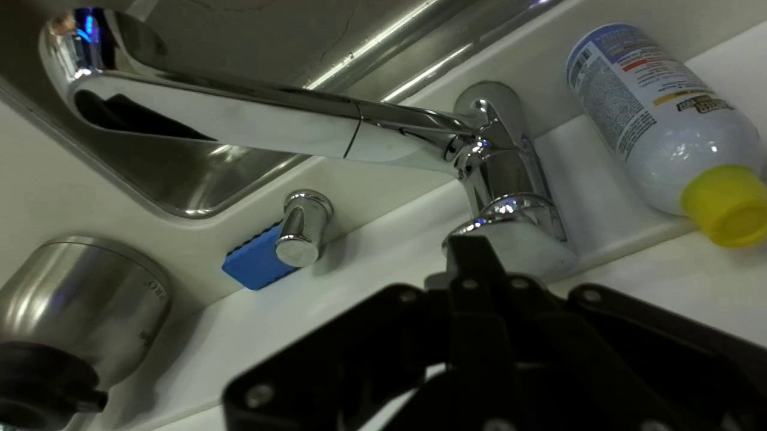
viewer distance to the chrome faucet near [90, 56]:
196 millimetres
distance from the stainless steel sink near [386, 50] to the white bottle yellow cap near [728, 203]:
340 millimetres
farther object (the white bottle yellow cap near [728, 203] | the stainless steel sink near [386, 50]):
The stainless steel sink
